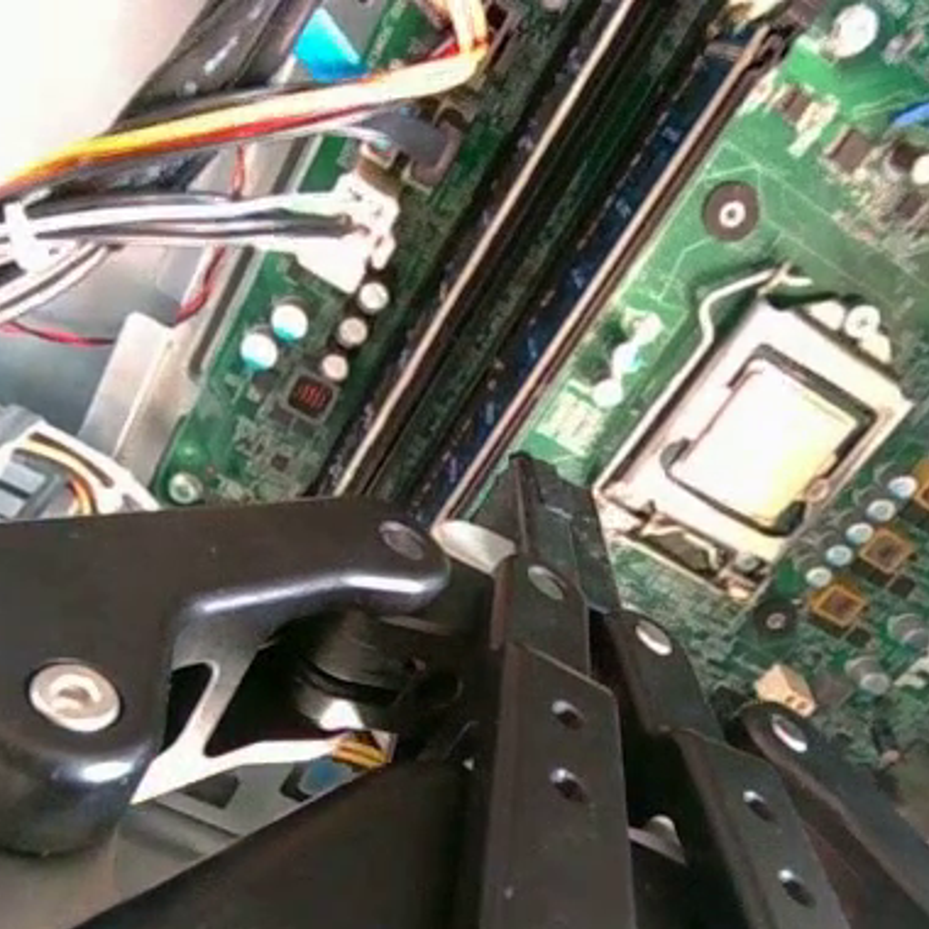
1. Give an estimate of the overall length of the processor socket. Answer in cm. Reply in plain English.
About 6.6 centimetres, I think.
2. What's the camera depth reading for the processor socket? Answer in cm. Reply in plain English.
Maybe 22.5 centimetres.
